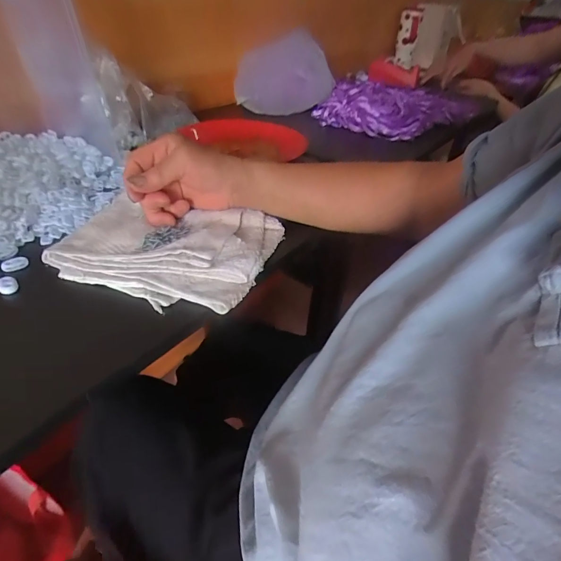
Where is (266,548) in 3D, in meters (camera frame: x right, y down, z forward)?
(-0.009, 0.174, 0.245)

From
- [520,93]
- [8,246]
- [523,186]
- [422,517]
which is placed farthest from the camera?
[520,93]

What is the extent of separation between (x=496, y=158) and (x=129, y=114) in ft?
1.787

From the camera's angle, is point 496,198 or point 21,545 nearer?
point 496,198

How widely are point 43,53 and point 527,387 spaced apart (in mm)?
717

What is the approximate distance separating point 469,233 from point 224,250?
0.229 metres

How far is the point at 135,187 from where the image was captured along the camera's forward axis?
1.229 feet

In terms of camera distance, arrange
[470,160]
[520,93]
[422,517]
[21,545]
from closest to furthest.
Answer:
[422,517], [470,160], [21,545], [520,93]

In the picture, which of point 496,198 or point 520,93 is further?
point 520,93

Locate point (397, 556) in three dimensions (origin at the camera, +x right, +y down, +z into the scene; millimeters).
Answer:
(45, 107, 146)

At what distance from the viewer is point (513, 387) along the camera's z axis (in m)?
0.138

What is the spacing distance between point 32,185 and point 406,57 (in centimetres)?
163.9

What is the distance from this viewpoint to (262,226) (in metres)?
0.442

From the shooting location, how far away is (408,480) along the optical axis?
15.6 cm

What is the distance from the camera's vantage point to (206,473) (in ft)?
1.180

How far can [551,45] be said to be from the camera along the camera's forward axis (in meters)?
1.441

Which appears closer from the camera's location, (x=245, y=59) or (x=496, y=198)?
(x=496, y=198)

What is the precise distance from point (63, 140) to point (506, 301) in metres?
0.625

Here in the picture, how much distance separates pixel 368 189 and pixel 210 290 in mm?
214

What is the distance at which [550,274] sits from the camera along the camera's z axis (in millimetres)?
162

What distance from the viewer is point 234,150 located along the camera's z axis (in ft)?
2.174

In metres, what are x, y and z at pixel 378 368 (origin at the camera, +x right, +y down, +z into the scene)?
(0.054, 0.049, 0.209)

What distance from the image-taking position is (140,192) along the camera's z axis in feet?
1.254
